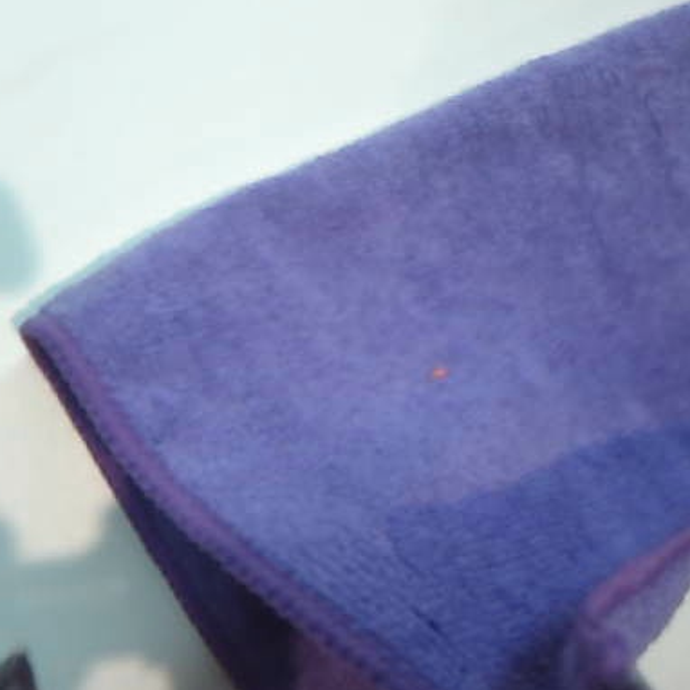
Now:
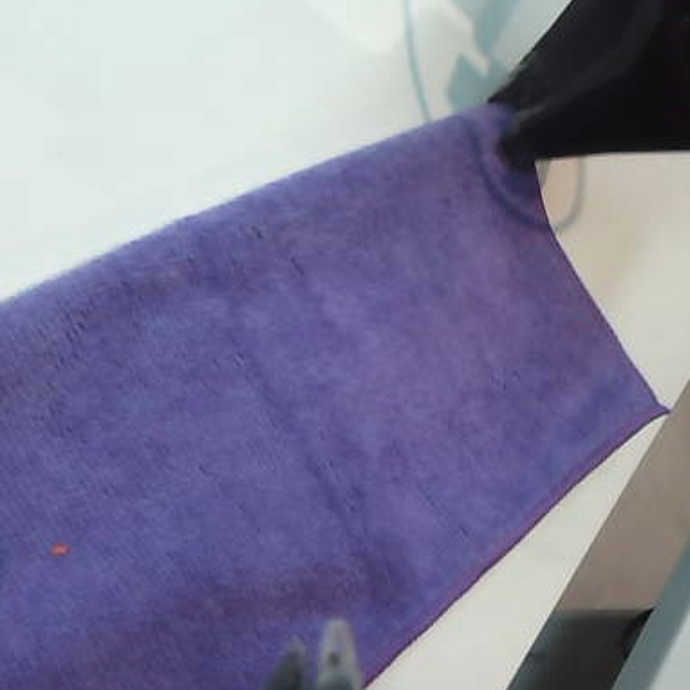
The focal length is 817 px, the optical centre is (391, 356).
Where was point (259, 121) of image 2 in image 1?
out of view
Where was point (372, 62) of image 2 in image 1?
out of view
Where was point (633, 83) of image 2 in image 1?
out of view
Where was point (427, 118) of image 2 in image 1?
out of view
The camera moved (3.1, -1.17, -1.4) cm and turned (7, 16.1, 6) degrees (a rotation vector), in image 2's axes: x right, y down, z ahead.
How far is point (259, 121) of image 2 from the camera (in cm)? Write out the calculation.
Same point in image 1: out of view, so can't triangulate
Estimated depth: about 27.8 cm
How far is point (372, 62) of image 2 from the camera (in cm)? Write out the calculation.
Same point in image 1: out of view, so can't triangulate
Estimated depth: about 31.4 cm
